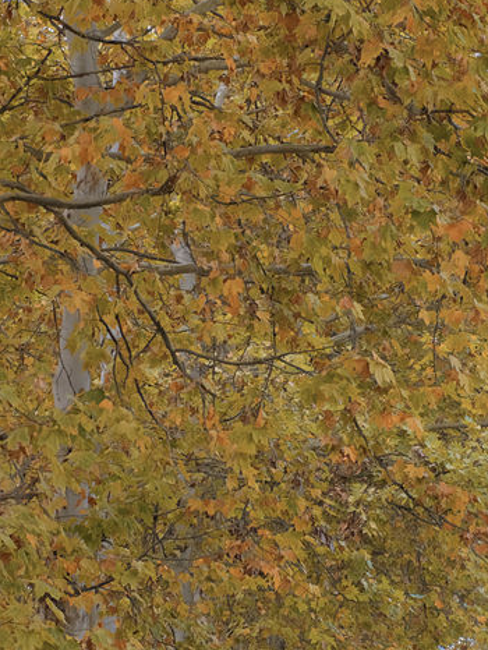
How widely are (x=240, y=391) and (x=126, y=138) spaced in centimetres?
466

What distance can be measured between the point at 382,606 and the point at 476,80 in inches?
447

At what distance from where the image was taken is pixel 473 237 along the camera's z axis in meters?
7.23

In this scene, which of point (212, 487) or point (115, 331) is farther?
point (212, 487)

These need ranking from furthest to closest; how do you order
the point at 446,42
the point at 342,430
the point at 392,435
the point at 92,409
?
1. the point at 392,435
2. the point at 342,430
3. the point at 92,409
4. the point at 446,42

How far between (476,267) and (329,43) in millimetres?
1372

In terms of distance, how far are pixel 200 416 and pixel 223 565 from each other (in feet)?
8.10

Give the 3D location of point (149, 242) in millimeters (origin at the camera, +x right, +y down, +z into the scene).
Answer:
(-850, -748, 14196)

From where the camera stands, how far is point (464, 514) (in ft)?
50.2

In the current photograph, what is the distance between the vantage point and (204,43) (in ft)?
35.4

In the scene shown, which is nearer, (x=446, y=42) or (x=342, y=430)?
(x=446, y=42)

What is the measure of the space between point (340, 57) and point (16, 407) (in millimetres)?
3182

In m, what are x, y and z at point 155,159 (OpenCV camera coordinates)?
(-0.53, -0.99, 9.46)

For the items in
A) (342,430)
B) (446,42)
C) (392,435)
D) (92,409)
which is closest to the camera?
(446,42)

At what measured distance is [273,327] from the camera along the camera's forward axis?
1012 cm

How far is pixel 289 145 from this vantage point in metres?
9.03

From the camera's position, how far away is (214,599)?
70.6ft

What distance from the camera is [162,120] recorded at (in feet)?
30.8

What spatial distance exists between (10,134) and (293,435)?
5.57 meters

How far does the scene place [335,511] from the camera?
53.5ft

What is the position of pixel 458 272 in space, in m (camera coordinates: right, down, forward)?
(1.00, -0.24, 7.35)

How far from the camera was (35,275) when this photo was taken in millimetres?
10536
